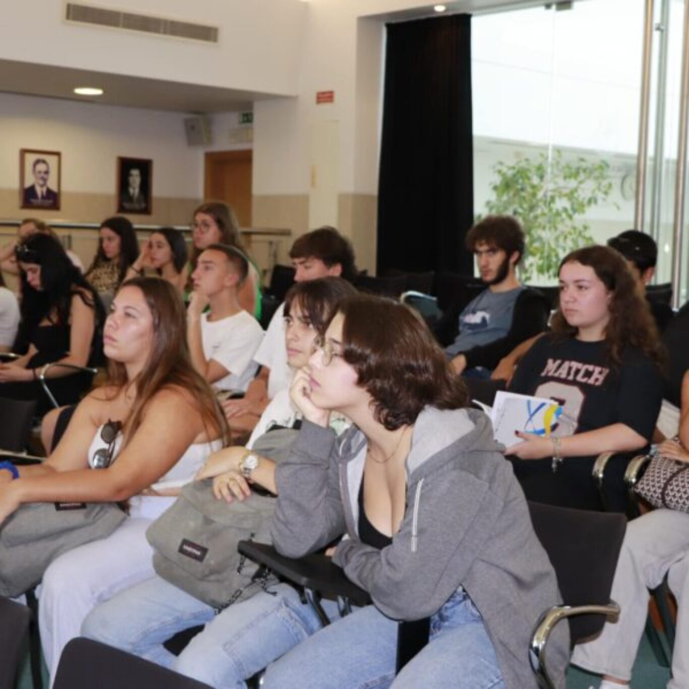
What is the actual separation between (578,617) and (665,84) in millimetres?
6361

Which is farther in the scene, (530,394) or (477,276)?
(477,276)

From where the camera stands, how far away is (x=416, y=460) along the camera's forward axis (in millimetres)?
2072

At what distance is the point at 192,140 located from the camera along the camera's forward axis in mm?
11984

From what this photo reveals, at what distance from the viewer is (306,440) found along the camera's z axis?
2361 millimetres

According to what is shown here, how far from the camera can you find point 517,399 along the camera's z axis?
345 centimetres

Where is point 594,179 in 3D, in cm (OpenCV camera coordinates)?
(199, -131, 870)

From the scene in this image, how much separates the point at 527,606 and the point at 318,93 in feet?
27.8

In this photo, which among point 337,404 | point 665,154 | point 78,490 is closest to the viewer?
point 337,404

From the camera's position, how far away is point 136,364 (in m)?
3.06

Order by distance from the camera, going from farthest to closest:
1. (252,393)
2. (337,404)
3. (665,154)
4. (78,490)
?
(665,154), (252,393), (78,490), (337,404)

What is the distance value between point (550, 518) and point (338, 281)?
0.93 meters

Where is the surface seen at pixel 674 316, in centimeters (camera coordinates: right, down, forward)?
(140, -12, 464)

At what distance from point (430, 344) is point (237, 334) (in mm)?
2565

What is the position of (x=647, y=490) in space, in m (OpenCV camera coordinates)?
(0.90, 0.43, 3.23)

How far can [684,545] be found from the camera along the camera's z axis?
3199 millimetres

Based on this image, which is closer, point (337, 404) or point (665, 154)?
point (337, 404)

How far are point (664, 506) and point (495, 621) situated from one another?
1361 mm

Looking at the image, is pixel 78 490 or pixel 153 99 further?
pixel 153 99

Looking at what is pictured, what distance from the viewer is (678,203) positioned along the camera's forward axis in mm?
7820

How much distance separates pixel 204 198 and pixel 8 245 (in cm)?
354

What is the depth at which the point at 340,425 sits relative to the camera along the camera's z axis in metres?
2.86

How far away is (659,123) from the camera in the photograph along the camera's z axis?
8023 mm
